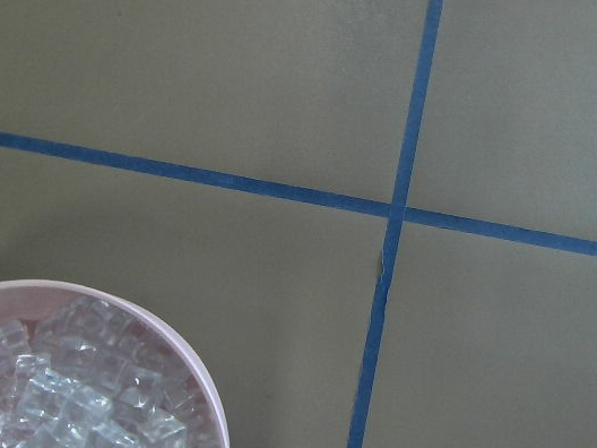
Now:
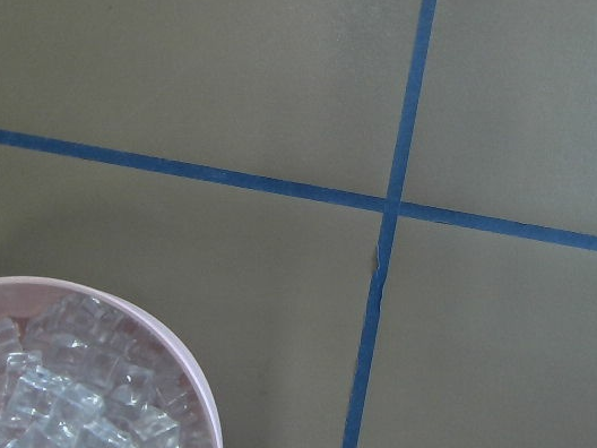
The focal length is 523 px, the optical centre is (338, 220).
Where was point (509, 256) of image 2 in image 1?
[513, 261]
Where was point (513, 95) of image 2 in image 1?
[518, 102]
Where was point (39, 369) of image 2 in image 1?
[47, 371]
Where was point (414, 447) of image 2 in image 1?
out of view
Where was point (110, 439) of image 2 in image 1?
[118, 441]
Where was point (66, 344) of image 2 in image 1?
[74, 347]
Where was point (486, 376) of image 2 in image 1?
[490, 380]
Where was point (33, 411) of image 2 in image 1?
[42, 413]
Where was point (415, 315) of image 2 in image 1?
[419, 319]
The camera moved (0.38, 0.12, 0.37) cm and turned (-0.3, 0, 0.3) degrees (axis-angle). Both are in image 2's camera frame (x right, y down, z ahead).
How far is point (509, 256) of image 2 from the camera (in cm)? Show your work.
Same point in image 1: (513, 261)
Lens distortion: small
Without the rotation = (513, 261) rotated by (0.3, 0, -0.3) degrees = (513, 257)
Shift in x = 513 − 509 = 4 px, too small to triangulate
Depth by eye ≈ 36.1 cm
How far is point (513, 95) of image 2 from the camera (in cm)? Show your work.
Same point in image 1: (518, 102)
Lens distortion: small
Without the rotation = (518, 102) rotated by (0.3, 0, -0.3) degrees = (518, 98)
Shift in x = 518 − 513 = 5 px, too small to triangulate
Depth by eye ≈ 36.7 cm
